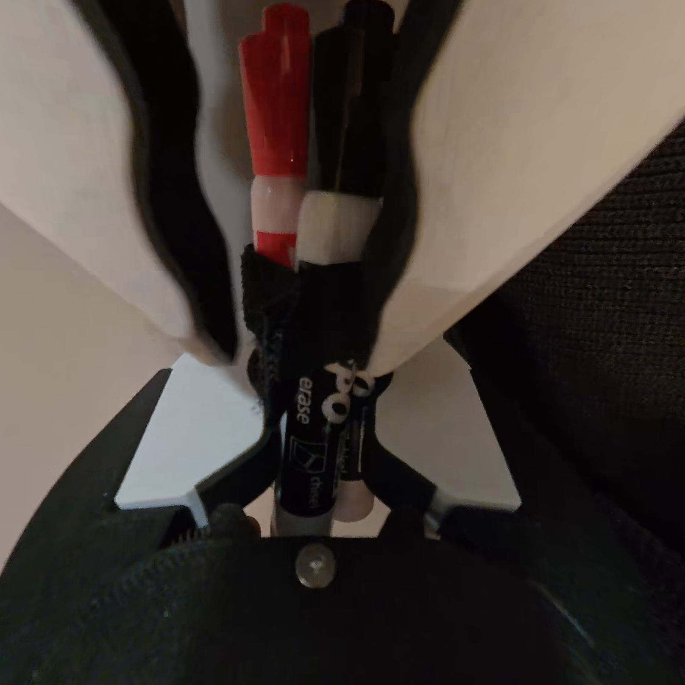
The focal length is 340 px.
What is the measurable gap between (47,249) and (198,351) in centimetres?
10.5

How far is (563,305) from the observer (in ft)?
0.599

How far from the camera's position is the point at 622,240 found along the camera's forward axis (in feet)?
0.498

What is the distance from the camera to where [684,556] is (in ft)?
0.686

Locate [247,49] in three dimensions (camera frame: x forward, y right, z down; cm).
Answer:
(6.1, -1.8, -5.5)

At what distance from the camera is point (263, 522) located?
0.211 metres

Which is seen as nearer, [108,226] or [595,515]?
[108,226]

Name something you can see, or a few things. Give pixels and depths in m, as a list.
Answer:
- black hook-and-loop strap (267,304): 0.070 m

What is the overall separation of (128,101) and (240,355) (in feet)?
0.254

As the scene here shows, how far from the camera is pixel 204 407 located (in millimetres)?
80

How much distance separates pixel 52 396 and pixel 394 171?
167 mm

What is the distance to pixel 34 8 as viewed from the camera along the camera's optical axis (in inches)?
0.89

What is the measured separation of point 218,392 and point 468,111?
77 millimetres

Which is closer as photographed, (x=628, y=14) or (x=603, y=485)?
(x=628, y=14)

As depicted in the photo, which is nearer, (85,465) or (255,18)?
(85,465)

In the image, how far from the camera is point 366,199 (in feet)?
0.204

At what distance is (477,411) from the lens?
8.4 cm

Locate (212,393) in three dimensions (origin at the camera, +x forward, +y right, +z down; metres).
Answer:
(0.084, -0.033, 0.013)
